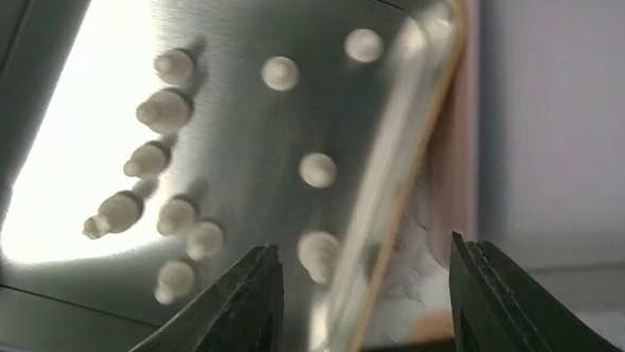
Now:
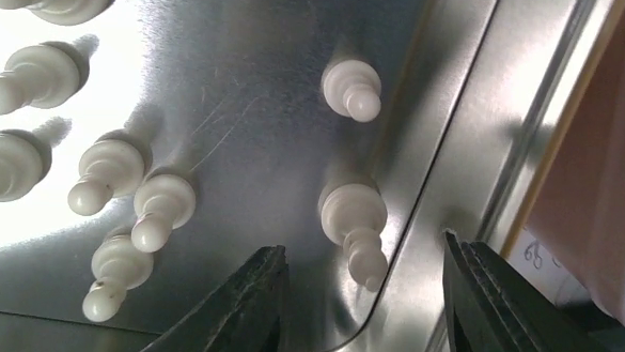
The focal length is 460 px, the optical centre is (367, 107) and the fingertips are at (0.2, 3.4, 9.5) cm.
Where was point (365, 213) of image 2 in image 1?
[326, 250]
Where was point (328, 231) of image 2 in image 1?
[303, 258]
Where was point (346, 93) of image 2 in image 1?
[310, 171]
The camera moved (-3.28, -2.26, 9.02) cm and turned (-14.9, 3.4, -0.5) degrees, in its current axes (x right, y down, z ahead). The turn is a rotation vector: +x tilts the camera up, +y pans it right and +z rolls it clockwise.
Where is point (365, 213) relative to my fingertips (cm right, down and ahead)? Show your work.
Same point in image 1: (326, 250)
Lens distortion: small
With the camera's turn undone = (326, 250) rotated by (14.9, -3.4, 0.5) degrees = (300, 126)
Parallax in y = 126 - 213 = -87 px
Pixels from centre = 126 - 107 = 19 px
Depth = (focal length × move down - pixels from centre × move ahead) / parallax = (460 × (-2.26) - 19 × 9.02) / (-87) = (-1039.6 - 171.38) / (-87) = -1210.98 / (-87) = 13.9 cm
Right of the camera = (x - centre x) × depth / focal length = (365 - 367) × 13.9 / 460 = -0.1 cm
Down from the camera = (y - centre y) × depth / focal length = (213 - 107) × 13.9 / 460 = 3.2 cm
From the fingertips = (right, down, depth) - fingertips = (-0.1, 3.2, 13.9) - (0.2, 3.4, 9.5) = (-0.3, -0.2, 4.4) cm
If I closed now, would that point be between the fingertips? no
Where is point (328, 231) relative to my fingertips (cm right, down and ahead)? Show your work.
Same point in image 1: (303, 258)
Lens distortion: small
With the camera's turn undone = (303, 258) rotated by (14.9, -3.4, 0.5) degrees = (278, 133)
Parallax in y = 133 - 231 = -98 px
Pixels from centre = 133 - 107 = 26 px
Depth = (focal length × move down - pixels from centre × move ahead) / parallax = (460 × (-2.26) - 26 × 9.02) / (-98) = (-1039.6 - 234.52) / (-98) = -1274.12 / (-98) = 13.0 cm
Right of the camera = (x - centre x) × depth / focal length = (328 - 367) × 13.0 / 460 = -1.1 cm
Down from the camera = (y - centre y) × depth / focal length = (231 - 107) × 13.0 / 460 = 3.5 cm
From the fingertips = (right, down, depth) - fingertips = (-1.1, 3.5, 13.0) - (0.2, 3.4, 9.5) = (-1.3, 0.1, 3.5) cm
If I closed now, would that point be between the fingertips? no
